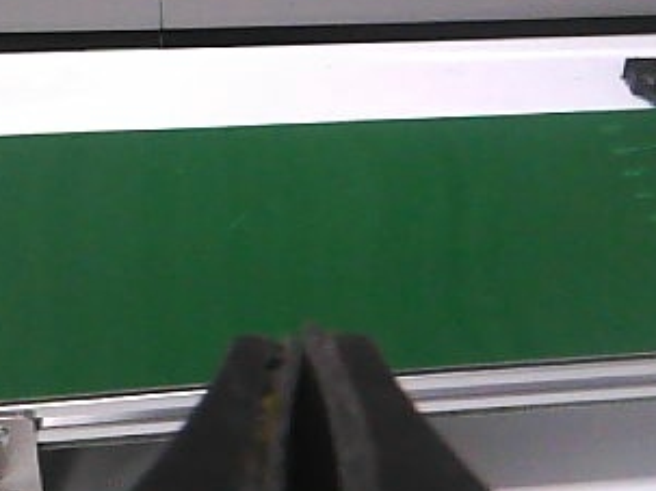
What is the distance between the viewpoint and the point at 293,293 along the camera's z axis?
1.332ft

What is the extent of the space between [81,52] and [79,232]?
249 mm

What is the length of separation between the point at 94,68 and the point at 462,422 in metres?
0.320

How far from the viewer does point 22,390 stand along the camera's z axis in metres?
0.365

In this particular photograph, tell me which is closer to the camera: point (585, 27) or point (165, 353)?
point (165, 353)

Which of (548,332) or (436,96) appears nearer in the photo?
(548,332)

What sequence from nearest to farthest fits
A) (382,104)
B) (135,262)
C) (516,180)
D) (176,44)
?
(135,262) < (516,180) < (382,104) < (176,44)

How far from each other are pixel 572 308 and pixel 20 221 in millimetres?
220

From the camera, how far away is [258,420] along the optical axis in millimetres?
97

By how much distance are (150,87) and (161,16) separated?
57 millimetres

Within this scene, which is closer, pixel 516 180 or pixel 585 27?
pixel 516 180

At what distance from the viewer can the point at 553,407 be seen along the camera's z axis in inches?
15.90

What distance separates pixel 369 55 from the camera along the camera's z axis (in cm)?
65.2

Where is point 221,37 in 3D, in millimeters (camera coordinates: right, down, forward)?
(-67, -131, 660)

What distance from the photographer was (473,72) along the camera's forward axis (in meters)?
0.643

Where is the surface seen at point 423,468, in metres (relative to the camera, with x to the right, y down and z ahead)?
(0.008, 0.018, 0.090)

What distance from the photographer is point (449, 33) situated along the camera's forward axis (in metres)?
0.677

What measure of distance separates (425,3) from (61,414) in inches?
15.51

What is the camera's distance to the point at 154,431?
0.378m

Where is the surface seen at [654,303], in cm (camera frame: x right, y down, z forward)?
(12.4, 2.2, 41.0)

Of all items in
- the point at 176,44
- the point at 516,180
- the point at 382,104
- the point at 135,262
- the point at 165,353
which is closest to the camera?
the point at 165,353

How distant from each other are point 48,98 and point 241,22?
0.131 metres

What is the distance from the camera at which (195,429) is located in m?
0.096
